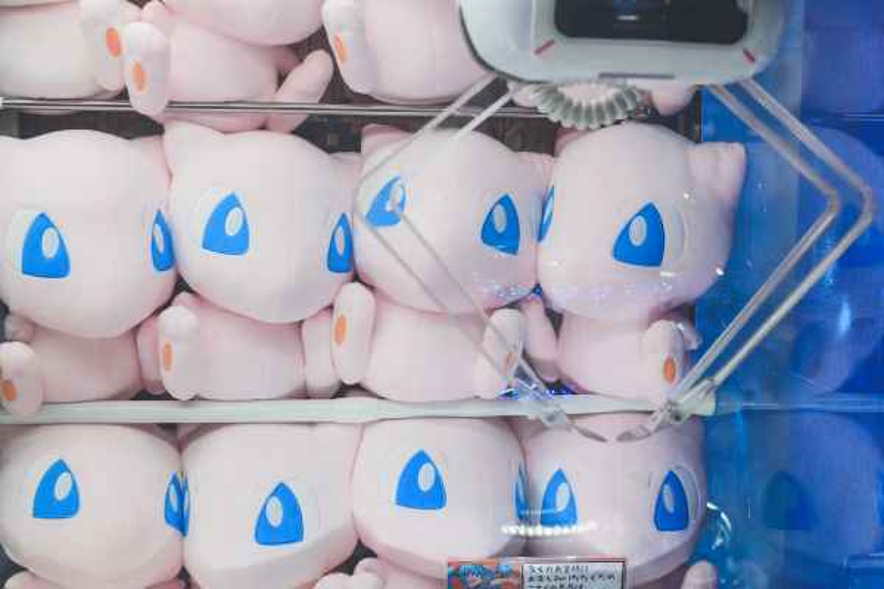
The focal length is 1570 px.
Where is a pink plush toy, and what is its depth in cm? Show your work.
Pixel: (254, 264)
Endpoints: (248, 396), (262, 131)
Size in the image = √((262 − 248)² + (396 − 131)²) = 265 px
Real size ≈ 24.8 cm
Depth = focal length × real size / size in the image = 1570 × 24.8 / 265 = 146.9 cm
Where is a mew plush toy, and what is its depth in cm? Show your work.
Pixel: (631, 256)
Endpoints: (593, 389), (666, 130)
Size in the image = √((666 − 593)² + (389 − 130)²) = 269 px
Real size ≈ 25.2 cm
Depth = focal length × real size / size in the image = 1570 × 25.2 / 269 = 147.1 cm
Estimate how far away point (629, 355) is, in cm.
149.6
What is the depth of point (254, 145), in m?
1.475
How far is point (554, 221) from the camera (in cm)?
147.0
